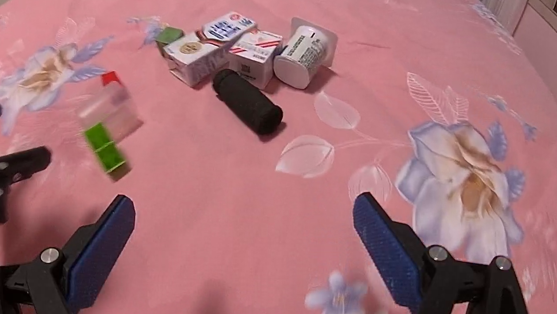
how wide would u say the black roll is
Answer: 4 centimetres
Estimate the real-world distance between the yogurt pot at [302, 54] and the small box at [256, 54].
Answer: 5 centimetres
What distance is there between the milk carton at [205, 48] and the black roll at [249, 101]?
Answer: 9 centimetres
